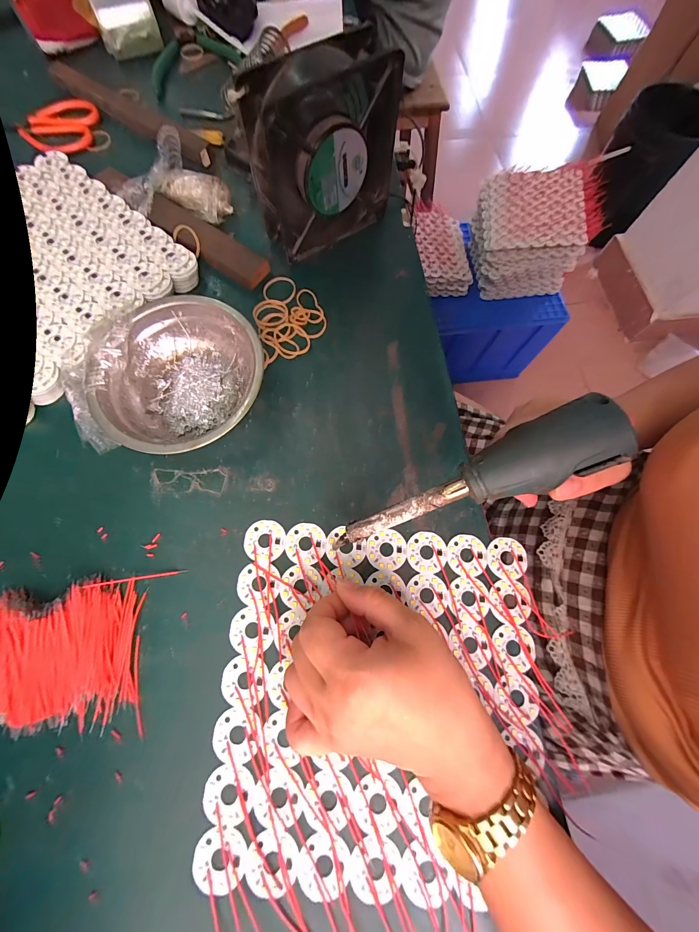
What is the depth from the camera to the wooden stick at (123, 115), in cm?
35.9
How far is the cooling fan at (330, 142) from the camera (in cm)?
28.1
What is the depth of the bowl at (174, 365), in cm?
25.9
